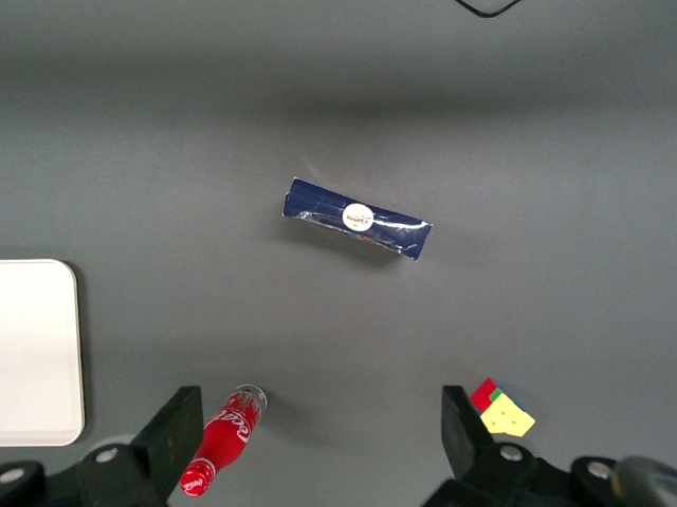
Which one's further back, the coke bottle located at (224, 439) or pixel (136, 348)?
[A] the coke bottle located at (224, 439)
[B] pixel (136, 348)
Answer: B
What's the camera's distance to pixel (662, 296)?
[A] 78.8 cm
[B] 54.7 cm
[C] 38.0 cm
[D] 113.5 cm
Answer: B
